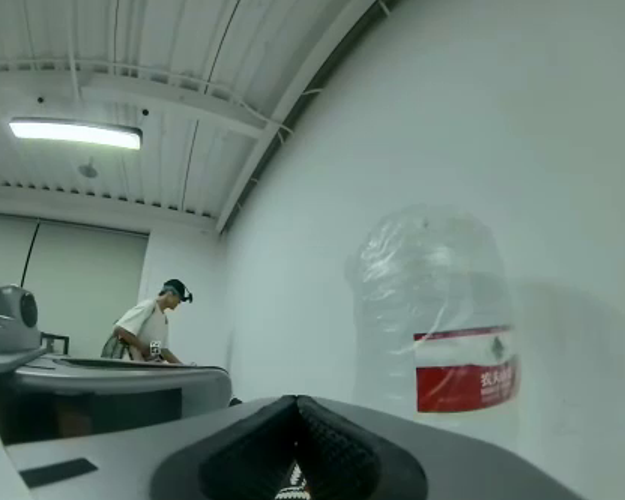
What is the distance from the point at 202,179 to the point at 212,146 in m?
0.525

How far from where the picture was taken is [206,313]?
8.288 feet

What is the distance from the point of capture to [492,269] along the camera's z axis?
0.269 m

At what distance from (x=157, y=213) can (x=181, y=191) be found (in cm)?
56.1

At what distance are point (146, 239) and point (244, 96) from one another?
2.323 m

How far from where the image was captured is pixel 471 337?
0.755 ft

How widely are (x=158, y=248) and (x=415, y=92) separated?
303.5cm

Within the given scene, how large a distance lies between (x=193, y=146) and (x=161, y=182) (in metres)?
0.757

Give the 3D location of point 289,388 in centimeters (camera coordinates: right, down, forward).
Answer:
(-11.3, 67.9, 98.8)

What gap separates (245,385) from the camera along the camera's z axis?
4.874 ft

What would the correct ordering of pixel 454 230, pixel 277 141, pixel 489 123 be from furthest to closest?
pixel 277 141
pixel 489 123
pixel 454 230

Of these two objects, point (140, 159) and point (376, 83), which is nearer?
point (376, 83)

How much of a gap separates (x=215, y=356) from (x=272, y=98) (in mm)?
2643

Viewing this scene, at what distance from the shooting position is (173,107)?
138.8 cm

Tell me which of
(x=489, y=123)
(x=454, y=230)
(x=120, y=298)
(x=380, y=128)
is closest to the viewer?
(x=454, y=230)

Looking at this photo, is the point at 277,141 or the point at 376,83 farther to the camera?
the point at 277,141

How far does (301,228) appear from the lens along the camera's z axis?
1.250 metres

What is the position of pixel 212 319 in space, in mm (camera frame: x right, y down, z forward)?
(-1221, 819, 2527)

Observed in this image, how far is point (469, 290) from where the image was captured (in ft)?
0.834

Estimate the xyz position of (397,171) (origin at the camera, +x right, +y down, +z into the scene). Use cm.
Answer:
(28.5, -26.8, 74.6)

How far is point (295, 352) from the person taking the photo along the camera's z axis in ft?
3.347

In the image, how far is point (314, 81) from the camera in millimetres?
1432

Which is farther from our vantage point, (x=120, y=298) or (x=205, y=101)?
(x=120, y=298)
